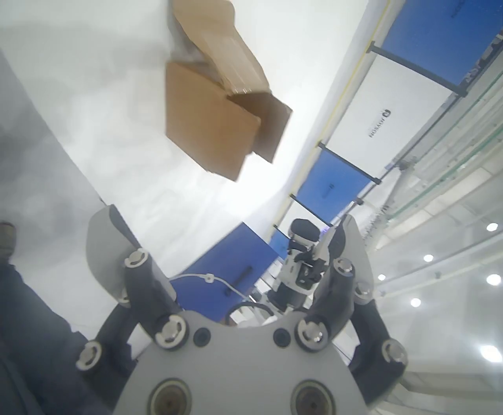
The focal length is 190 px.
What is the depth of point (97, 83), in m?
0.149
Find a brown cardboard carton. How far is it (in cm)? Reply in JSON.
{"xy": [224, 112], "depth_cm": 17.2}
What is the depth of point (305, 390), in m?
0.048
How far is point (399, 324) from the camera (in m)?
4.452
